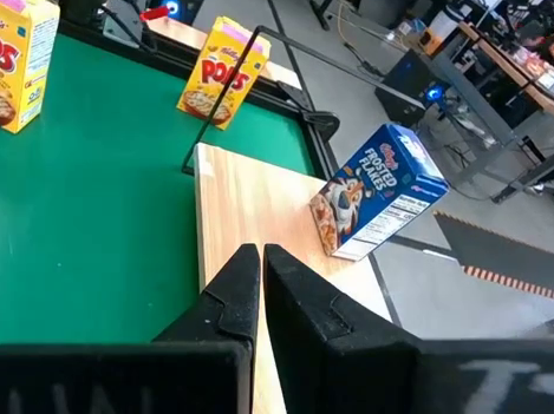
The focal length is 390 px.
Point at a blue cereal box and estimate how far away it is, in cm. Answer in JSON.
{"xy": [379, 191], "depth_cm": 34.4}
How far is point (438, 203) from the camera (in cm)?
261.7
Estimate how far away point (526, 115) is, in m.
2.81
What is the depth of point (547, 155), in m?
3.11
